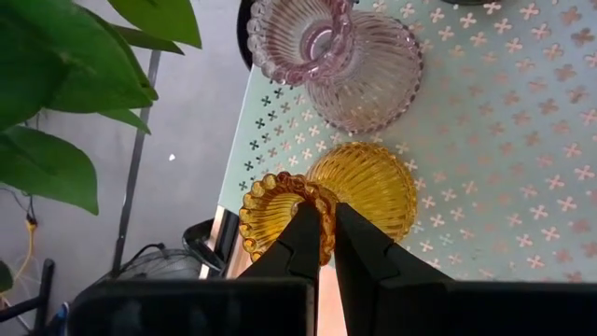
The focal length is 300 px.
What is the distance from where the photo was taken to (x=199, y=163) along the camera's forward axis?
1.58 m

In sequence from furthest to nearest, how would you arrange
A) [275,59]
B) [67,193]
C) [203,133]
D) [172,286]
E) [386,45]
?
[203,133] > [386,45] > [275,59] > [67,193] > [172,286]

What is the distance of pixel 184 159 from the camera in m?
1.63

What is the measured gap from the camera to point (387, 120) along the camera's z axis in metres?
0.17

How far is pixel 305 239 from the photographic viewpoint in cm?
7.6

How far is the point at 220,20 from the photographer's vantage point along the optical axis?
4.731 ft

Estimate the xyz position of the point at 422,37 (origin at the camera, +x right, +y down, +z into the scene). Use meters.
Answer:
(0.066, -0.073, 0.164)

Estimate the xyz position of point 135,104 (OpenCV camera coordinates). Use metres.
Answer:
(-0.036, -0.014, 0.065)

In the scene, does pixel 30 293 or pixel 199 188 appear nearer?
pixel 199 188

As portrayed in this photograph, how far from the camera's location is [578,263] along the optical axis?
0.14m

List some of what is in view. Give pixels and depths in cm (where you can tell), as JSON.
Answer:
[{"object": "amber candle stick holder", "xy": [364, 188], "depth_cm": 15.0}, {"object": "pink holder", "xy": [331, 60]}]

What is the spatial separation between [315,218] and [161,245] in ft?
6.30

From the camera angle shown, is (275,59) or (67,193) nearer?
(67,193)

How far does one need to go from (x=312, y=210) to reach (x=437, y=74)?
11.5 centimetres

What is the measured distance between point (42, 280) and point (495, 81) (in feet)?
10.38

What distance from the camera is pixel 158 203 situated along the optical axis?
1.75 meters

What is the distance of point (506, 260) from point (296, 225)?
5.16 inches

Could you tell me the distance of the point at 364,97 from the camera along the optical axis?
0.16 metres
